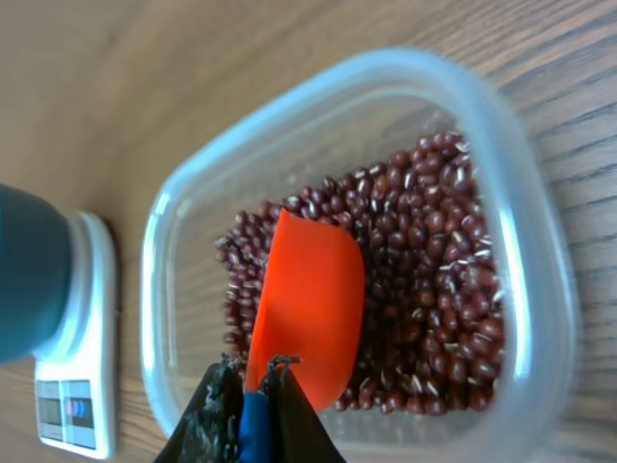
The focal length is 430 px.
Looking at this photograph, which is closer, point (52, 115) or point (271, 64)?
point (271, 64)

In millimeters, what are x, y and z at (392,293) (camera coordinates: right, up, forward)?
(30, -22, 159)

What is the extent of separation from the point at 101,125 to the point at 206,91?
21.0cm

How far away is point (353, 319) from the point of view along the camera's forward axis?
12.5cm

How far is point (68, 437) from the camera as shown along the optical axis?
364mm

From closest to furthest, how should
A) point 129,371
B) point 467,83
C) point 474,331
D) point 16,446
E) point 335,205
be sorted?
1. point 467,83
2. point 474,331
3. point 335,205
4. point 129,371
5. point 16,446

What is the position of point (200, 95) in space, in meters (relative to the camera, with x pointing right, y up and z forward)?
(-0.084, 0.105, 0.326)

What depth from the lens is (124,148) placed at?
16.08 inches

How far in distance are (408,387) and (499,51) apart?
133mm

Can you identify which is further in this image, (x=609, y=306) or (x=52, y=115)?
(x=52, y=115)

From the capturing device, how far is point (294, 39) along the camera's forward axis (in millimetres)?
260

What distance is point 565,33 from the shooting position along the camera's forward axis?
0.162 m

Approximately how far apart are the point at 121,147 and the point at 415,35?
0.316 meters

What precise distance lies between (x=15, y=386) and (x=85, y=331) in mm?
311

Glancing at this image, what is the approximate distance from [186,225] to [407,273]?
101 millimetres

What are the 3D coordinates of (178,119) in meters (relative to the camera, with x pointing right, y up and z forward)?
(-0.105, 0.091, 0.342)

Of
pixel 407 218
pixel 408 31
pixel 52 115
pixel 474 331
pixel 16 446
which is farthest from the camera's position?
pixel 52 115

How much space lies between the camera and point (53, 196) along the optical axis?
545 millimetres

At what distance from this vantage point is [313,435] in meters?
0.063

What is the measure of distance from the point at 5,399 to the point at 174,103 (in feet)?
1.697

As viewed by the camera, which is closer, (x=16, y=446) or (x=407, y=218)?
(x=407, y=218)

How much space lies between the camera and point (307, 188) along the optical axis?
18.6 centimetres

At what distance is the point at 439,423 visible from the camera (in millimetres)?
138
